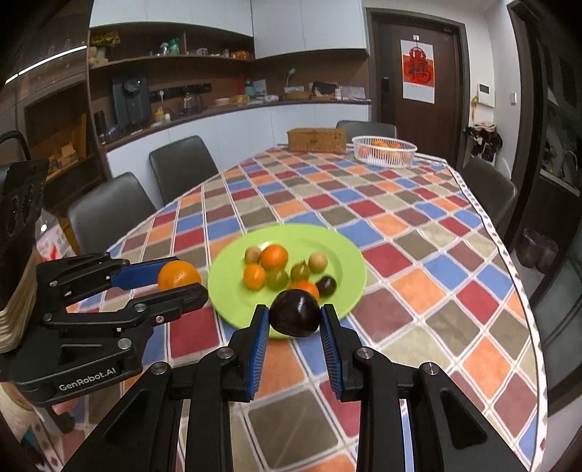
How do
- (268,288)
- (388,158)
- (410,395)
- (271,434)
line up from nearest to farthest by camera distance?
(410,395), (271,434), (268,288), (388,158)

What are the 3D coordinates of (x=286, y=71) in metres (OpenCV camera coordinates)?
(-0.081, -1.799, 1.727)

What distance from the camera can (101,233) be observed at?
632mm

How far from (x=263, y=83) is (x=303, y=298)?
253.7 cm

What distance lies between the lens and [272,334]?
0.22m

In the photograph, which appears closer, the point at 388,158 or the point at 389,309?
the point at 389,309

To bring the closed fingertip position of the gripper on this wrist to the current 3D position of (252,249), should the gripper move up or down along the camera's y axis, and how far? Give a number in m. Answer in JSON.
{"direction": "up", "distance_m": 0.037}

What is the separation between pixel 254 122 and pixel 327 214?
5.129 ft

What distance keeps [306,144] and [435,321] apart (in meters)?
0.88

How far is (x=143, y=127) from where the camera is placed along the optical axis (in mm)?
1055

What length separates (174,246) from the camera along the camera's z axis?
408mm

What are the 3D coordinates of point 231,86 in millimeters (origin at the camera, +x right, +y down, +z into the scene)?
(-638, -1660, 1766)

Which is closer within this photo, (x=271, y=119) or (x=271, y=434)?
(x=271, y=434)

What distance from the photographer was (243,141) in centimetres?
155.2

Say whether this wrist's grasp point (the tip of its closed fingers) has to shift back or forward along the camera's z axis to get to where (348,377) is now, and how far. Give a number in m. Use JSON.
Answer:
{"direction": "back", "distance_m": 0.061}

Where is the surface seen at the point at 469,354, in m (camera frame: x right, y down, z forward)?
(0.209, 0.124, 0.186)

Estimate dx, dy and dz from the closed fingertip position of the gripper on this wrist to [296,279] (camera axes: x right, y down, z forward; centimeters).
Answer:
(0.2, 0.0, 15.9)

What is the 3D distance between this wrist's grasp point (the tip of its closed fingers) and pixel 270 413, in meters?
0.13

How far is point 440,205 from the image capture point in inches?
18.74

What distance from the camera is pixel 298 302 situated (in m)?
0.11

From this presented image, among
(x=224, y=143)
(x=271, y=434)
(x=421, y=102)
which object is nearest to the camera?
(x=271, y=434)

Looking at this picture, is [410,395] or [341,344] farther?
[341,344]

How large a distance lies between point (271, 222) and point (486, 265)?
430 millimetres

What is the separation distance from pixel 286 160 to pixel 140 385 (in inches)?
34.11

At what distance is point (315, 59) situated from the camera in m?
1.56

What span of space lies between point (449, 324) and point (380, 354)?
229 mm

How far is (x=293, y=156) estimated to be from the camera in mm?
880
